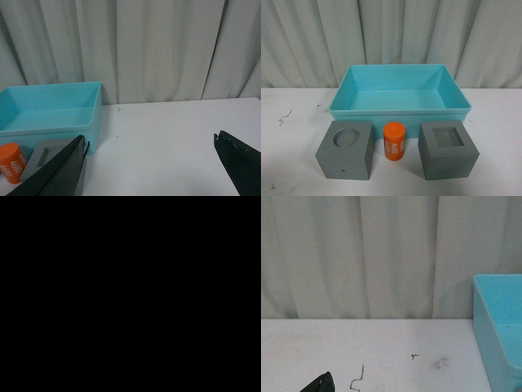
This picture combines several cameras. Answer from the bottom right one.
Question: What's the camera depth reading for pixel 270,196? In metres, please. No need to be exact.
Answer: about 0.48 meters

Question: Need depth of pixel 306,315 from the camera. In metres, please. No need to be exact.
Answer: about 0.61 meters

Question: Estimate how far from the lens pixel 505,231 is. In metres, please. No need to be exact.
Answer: about 0.50 meters

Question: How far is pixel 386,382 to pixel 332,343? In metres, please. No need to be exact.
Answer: about 0.14 meters

